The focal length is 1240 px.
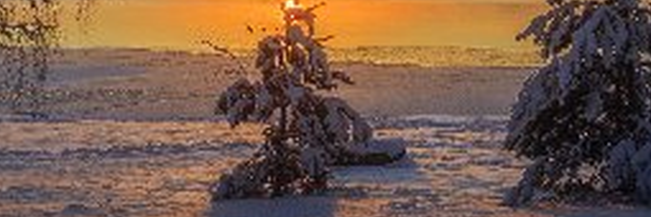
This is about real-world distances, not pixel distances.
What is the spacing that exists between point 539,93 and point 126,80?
105 feet

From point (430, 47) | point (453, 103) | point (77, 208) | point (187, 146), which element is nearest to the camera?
point (77, 208)

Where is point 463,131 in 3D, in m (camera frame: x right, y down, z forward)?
(3.00, 0.50, 27.04)

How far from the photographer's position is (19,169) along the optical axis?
1930cm

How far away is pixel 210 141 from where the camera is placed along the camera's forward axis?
80.0 feet

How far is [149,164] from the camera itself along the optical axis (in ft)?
66.8

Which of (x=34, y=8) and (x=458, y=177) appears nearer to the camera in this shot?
(x=34, y=8)

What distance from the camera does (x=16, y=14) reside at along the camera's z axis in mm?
15810

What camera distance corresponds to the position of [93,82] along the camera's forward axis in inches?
1758

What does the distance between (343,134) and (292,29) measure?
4.99ft

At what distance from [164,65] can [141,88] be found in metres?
11.1

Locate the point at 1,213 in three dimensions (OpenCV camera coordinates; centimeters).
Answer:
(-385, 124, 1469)

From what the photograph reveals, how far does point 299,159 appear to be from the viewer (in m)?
16.4

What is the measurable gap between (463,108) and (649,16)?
2174 cm

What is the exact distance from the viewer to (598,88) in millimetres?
15157

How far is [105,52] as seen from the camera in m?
61.4

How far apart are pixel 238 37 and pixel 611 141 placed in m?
61.1

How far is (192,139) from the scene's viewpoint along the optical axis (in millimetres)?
24965

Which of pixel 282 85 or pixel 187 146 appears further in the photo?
pixel 187 146

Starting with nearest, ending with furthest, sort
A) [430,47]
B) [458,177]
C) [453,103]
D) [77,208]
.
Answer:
[77,208] < [458,177] < [453,103] < [430,47]

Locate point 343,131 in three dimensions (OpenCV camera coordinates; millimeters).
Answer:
(232, 298, 16192)

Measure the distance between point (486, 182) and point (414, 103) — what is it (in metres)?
20.5

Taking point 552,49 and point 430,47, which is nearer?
point 552,49
